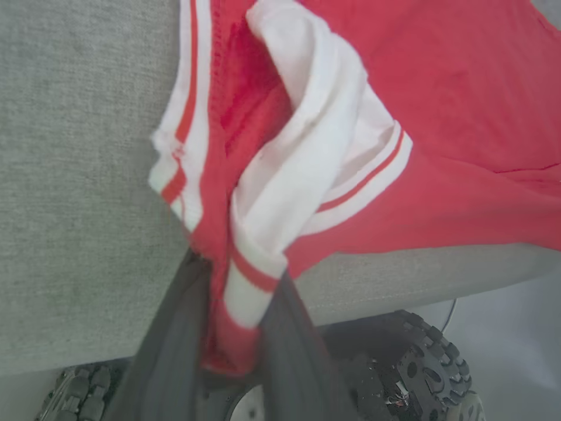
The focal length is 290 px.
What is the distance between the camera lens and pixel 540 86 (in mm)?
272

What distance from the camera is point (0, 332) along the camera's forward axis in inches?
3.69

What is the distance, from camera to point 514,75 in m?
0.249

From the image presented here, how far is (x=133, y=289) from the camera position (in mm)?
122

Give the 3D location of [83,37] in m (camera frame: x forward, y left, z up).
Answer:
(0.098, 0.076, 0.067)

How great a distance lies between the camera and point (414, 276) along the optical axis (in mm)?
225

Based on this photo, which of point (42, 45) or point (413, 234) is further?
point (413, 234)

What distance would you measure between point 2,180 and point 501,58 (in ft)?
1.100

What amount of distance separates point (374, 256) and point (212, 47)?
6.31 inches

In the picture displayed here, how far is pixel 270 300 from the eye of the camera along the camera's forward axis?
6.8cm

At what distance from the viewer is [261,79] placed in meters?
0.120

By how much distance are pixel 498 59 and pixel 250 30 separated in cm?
22.6

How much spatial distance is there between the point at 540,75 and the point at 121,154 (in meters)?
0.357

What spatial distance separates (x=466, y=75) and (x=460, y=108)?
0.081ft

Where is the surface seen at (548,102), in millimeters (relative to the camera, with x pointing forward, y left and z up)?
(278, -244, 99)

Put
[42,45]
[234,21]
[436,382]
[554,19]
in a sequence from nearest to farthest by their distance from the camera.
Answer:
1. [42,45]
2. [234,21]
3. [554,19]
4. [436,382]

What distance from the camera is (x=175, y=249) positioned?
0.423 feet

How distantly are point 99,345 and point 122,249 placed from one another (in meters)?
0.045

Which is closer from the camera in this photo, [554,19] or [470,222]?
[470,222]

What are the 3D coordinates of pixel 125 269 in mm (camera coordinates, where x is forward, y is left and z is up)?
(118, 67, -26)

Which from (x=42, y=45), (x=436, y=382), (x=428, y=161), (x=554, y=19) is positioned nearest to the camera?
(x=42, y=45)

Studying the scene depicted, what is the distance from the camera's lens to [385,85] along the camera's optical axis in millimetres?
179

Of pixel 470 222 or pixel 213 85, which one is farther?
pixel 470 222
